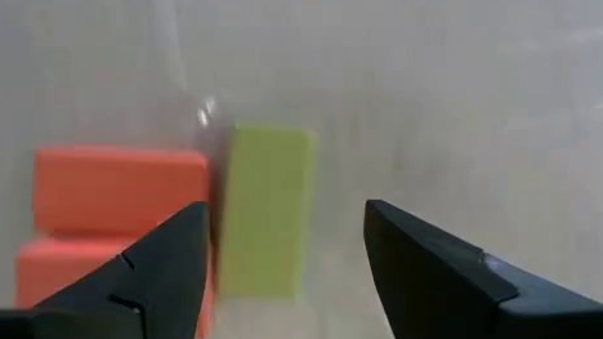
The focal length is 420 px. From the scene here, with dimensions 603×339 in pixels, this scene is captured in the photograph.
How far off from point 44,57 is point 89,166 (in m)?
0.050

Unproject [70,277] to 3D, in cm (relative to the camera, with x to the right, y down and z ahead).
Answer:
(-7.0, 3.3, 12.2)

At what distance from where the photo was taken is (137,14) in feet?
0.485

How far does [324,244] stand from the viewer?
0.163 meters

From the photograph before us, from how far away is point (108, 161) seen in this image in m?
0.135

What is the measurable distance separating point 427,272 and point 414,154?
0.090 metres

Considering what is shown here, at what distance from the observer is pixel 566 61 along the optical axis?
16.6 cm

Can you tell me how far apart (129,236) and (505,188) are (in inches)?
5.47

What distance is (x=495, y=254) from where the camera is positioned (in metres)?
0.169

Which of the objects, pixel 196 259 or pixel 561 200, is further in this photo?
pixel 561 200

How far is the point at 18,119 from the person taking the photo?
147mm

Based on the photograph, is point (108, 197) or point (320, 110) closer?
point (108, 197)

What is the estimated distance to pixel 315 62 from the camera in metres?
0.156

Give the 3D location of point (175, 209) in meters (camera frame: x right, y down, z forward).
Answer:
(-0.042, 0.013, 0.136)

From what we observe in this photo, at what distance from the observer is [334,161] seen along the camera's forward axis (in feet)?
0.526

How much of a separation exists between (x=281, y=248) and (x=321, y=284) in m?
0.032

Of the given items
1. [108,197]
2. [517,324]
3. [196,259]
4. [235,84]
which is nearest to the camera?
[517,324]

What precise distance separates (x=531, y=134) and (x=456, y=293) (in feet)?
0.392

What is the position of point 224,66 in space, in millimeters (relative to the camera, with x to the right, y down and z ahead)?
(-29, -38, 153)

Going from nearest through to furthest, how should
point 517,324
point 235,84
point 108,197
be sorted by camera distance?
point 517,324, point 108,197, point 235,84

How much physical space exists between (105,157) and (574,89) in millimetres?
173

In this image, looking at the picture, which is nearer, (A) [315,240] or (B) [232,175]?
(B) [232,175]

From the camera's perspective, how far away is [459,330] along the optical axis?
2.77 inches
